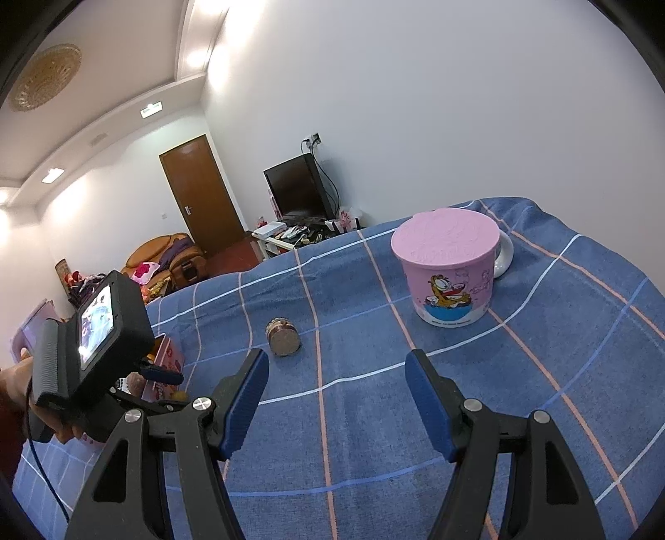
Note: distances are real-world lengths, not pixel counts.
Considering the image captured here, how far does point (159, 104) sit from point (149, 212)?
177.7cm

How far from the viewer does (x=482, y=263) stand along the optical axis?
0.180 metres

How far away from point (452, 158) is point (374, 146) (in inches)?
17.26

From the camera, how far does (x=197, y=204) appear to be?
3672 mm

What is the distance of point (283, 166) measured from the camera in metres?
1.634

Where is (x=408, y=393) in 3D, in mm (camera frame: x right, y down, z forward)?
(58, 84, 183)

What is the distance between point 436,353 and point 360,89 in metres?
1.244

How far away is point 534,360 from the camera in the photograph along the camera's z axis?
15.4 centimetres

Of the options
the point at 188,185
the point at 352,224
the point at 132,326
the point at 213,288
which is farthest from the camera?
the point at 188,185

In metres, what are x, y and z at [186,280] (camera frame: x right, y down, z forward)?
(-1.919, -0.083, 2.900)

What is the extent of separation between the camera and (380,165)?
1.160 metres

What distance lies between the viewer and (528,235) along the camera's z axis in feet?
0.723

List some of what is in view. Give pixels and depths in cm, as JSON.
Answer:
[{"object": "box", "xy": [166, 362], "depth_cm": 27.2}, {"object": "pink lidded Garfield tub", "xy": [449, 274], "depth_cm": 18.8}]

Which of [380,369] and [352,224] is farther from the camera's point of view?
[352,224]

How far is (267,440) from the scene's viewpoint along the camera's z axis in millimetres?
179

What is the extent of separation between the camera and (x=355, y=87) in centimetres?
96.0

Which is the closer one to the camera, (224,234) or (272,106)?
(272,106)

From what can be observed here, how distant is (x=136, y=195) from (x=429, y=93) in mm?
4295
